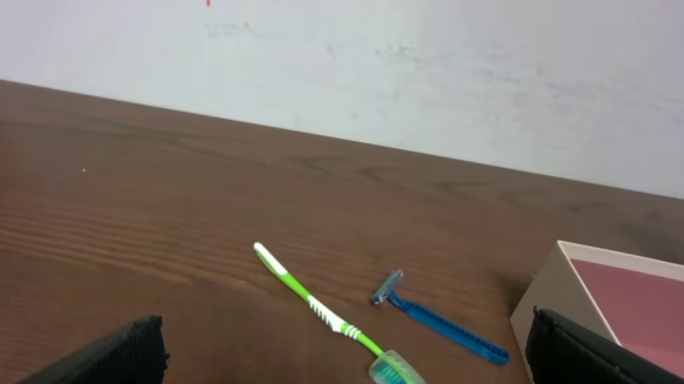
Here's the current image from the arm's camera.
Question: Who's farther from the camera here, the surface at <457, 256> or the surface at <179, 329>? Tell me briefly.
Answer: The surface at <457, 256> sits farther back.

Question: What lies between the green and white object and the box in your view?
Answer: the blue razor

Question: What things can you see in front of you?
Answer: I can see a toothbrush, a razor and part of an open box on a brown wooden surface, with a pale wall behind.

Question: In this picture, how far from the camera is the surface at <53, 249> (centimeters)? Tell me briefly.
Answer: It's roughly 32.1 cm from the lens.

Question: What's the depth of the plain white wall seen at <430, 68> in this frame (centimeters)? Tell me briefly.
Answer: It's roughly 56.1 cm from the lens.

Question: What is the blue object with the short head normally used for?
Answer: It is a razor, normally used for shaving hair.

